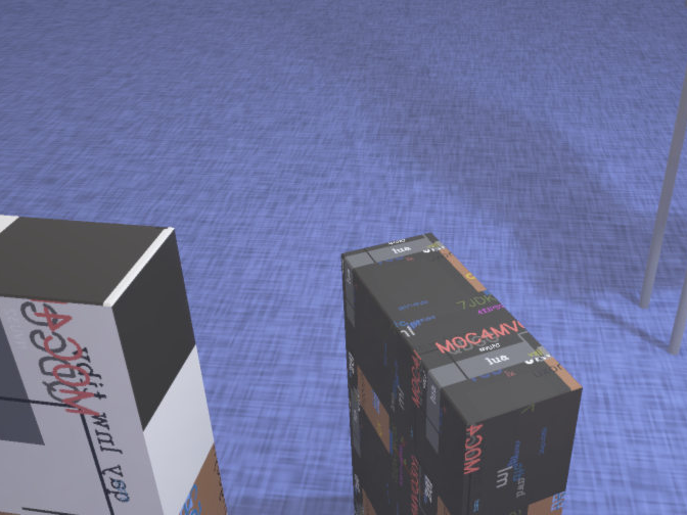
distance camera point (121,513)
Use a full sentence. In camera coordinates, point (121,513) has a depth of 318 mm.
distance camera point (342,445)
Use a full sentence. In camera coordinates, point (342,445) has a depth of 588 mm.
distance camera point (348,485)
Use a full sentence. In camera coordinates, point (348,485) has a depth of 554 mm.
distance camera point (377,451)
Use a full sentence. In camera coordinates, point (377,451) has a depth of 433 mm.
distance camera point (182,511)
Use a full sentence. In camera coordinates, point (182,511) has a depth of 332 mm.
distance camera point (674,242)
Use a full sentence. In camera coordinates, point (674,242) has a depth of 820 mm.
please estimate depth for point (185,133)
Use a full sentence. Measured from the camera, point (185,133) is 1143 mm away.
